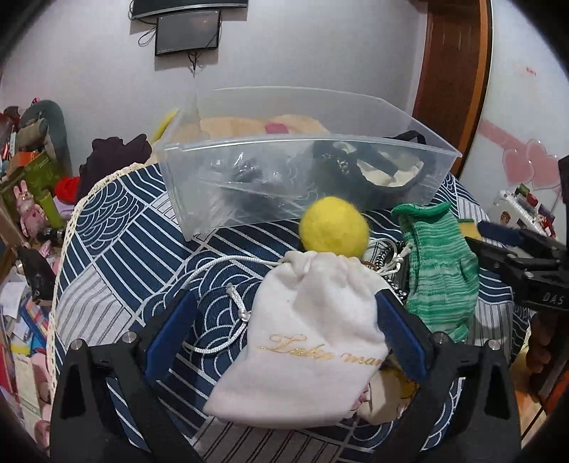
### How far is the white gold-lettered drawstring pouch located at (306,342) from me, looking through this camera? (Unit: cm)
approximately 9 centimetres

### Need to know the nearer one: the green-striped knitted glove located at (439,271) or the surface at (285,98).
the green-striped knitted glove located at (439,271)

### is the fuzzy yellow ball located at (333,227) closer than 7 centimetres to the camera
no

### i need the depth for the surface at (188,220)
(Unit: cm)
approximately 14 centimetres

